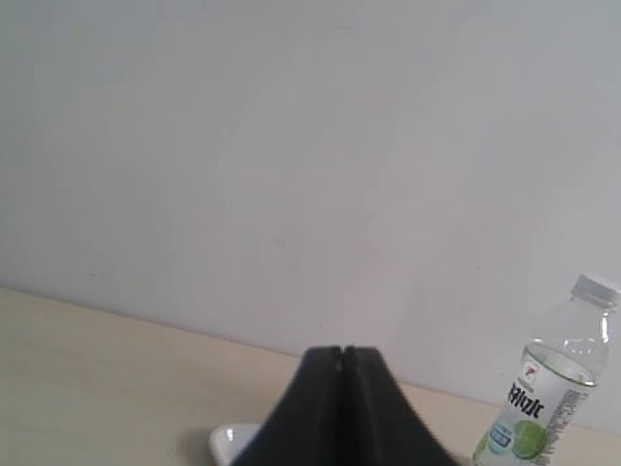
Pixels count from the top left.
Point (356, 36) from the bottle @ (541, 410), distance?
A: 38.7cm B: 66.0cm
A: 38.7cm
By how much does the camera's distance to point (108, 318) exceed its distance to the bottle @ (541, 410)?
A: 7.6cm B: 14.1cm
B: 14.1cm
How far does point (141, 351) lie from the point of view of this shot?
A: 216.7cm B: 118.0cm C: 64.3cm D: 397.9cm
C: 64.3cm
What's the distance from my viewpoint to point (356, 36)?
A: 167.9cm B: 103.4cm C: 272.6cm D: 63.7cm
D: 63.7cm
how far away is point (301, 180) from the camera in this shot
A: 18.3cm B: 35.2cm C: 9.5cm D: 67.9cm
D: 67.9cm
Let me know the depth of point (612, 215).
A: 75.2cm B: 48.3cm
A: 75.2cm
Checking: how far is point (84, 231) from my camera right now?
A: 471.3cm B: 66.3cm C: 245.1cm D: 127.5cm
B: 66.3cm
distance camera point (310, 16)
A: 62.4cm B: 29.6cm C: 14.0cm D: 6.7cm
A: 62.4cm
